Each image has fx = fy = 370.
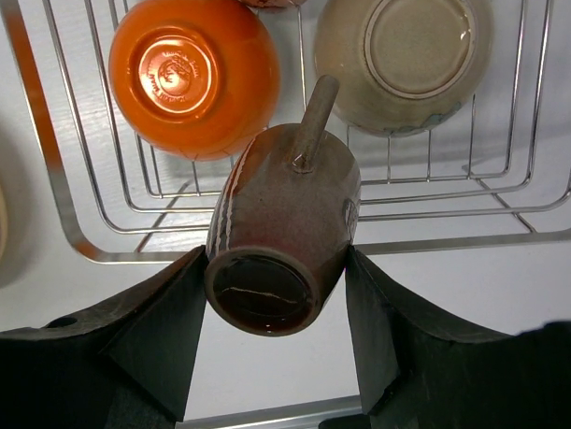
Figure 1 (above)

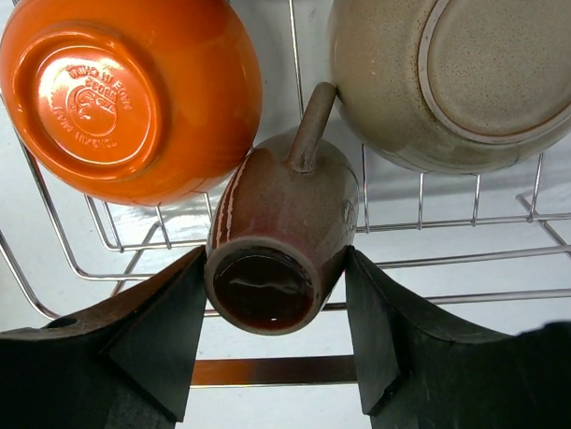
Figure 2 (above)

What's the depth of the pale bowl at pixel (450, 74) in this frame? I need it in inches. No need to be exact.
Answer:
Around 5 inches.
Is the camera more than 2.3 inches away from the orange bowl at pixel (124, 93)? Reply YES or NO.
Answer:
YES
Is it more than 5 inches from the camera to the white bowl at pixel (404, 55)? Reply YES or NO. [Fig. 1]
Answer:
YES
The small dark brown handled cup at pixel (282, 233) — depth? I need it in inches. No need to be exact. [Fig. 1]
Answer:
Around 5 inches.
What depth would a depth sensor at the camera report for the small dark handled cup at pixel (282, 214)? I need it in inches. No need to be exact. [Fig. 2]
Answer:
5 inches from the camera.
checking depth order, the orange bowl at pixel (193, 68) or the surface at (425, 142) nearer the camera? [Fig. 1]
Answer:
Looks like the orange bowl at pixel (193, 68).
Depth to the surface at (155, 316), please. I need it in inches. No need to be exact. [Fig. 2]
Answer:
Approximately 4 inches.
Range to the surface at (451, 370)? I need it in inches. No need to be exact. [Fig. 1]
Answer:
The surface at (451, 370) sits about 2 inches away.
